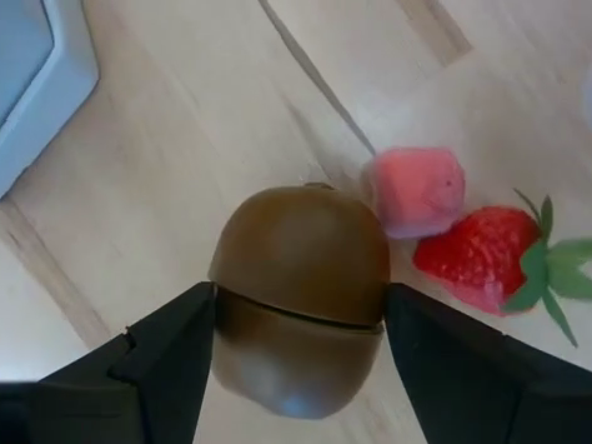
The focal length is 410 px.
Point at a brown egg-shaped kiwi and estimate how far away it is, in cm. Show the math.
Location: (301, 255)
Edge pixels: (225, 226), (389, 270)
Apparent size = sqrt((389 - 225)**2 + (270 - 226)**2) = 170 px
Physical size ~ 4.6 cm
Depth = focal length * physical size / apparent size = 410 * 4.6 / 170 = 11.1 cm
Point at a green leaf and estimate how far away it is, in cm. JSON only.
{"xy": [573, 285], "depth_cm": 11.0}
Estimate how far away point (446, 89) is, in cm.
13.1
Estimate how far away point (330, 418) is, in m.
0.14
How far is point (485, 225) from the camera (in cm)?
10.9
